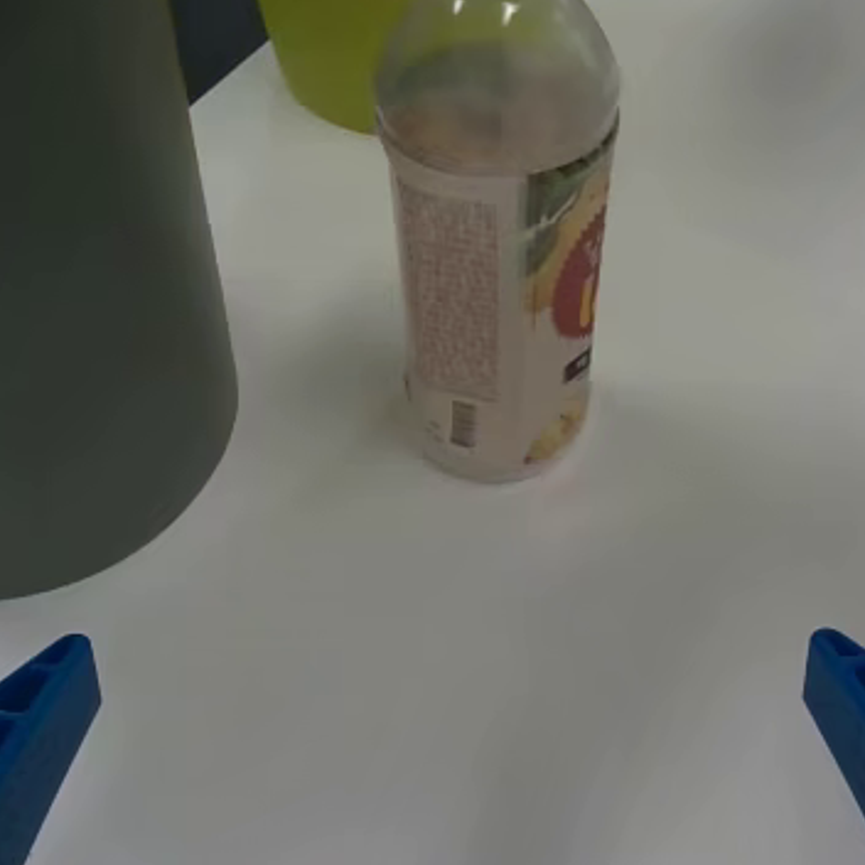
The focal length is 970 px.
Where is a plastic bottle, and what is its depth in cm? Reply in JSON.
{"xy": [497, 160], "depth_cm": 24.7}
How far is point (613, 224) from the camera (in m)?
0.448
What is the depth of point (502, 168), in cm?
24.7
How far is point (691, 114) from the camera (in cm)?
49.9
